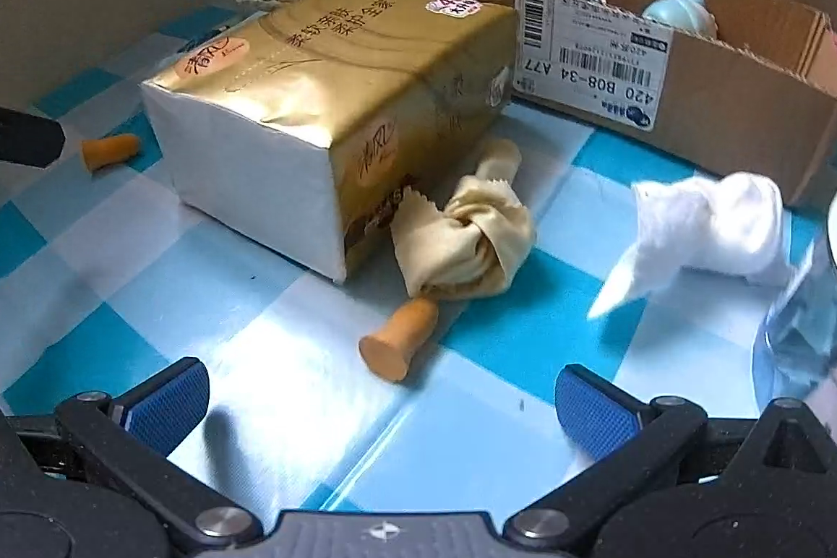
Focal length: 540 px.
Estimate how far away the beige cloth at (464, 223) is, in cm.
18.0
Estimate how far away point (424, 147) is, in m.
0.192
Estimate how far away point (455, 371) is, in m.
0.161
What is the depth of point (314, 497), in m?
0.133
